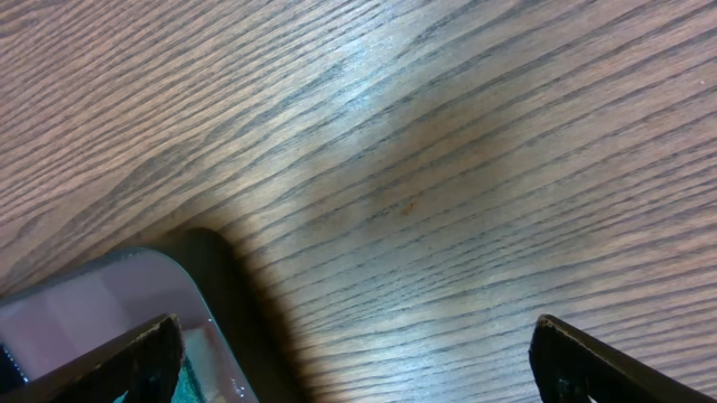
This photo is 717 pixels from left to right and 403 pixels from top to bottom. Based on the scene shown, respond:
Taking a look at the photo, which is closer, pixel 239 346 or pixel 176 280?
pixel 239 346

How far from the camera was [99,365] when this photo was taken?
6.6 centimetres

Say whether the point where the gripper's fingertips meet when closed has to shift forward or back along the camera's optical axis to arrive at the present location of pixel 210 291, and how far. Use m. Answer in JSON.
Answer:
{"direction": "forward", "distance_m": 0.063}

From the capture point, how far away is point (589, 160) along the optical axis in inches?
6.05

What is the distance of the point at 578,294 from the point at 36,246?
0.953 ft

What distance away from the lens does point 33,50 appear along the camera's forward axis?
0.17 metres

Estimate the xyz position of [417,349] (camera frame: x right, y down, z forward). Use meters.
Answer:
(0.032, 0.078, 0.189)

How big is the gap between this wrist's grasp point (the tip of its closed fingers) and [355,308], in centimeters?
9.5

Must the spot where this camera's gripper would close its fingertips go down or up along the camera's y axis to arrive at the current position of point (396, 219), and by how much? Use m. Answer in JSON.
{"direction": "up", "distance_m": 0.025}

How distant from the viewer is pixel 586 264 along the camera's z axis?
16.5 centimetres

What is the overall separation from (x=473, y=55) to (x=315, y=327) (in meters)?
0.15

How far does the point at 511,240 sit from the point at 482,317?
4.2cm

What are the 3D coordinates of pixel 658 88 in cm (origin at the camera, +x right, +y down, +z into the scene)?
(12.0, -4.4, 14.3)

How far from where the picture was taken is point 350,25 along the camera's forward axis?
0.501 feet

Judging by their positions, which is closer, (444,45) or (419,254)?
(444,45)

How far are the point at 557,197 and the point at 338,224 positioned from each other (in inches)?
3.91

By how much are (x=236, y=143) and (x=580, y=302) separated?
18.0 cm

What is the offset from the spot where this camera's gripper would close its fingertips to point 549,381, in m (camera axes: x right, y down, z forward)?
(0.047, 0.009, -0.008)

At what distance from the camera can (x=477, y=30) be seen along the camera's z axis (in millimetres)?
147

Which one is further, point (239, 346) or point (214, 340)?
point (214, 340)

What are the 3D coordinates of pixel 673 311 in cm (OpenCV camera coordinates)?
(14.7, 5.2, 16.6)

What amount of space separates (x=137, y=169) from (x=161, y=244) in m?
0.05

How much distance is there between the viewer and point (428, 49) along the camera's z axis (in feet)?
0.49

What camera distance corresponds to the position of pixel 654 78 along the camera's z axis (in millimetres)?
142

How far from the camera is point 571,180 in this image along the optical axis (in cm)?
15.7
